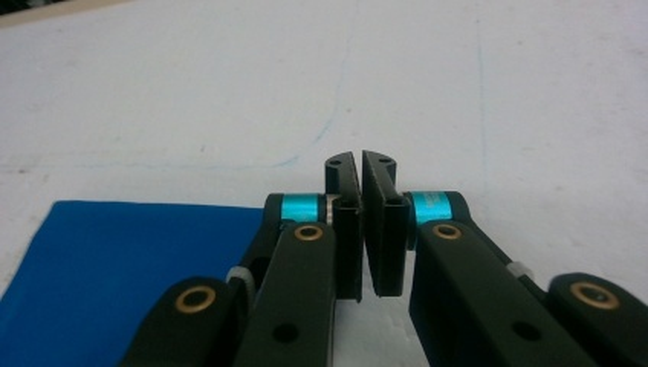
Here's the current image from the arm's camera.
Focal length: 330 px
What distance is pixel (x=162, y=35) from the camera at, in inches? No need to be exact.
Approximately 11 in.
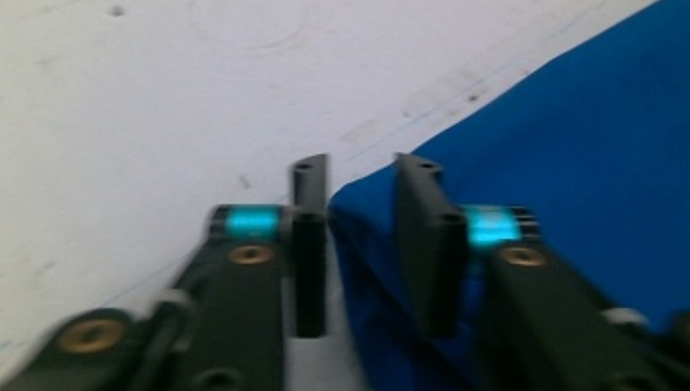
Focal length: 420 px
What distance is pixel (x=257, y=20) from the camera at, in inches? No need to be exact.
Approximately 7 in.
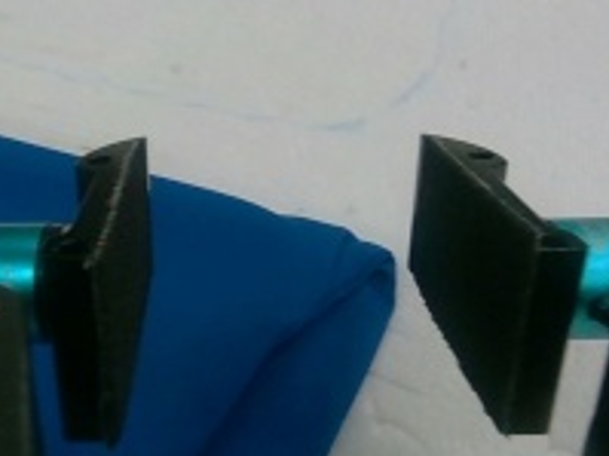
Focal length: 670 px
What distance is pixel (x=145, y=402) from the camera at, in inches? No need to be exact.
Approximately 6 in.
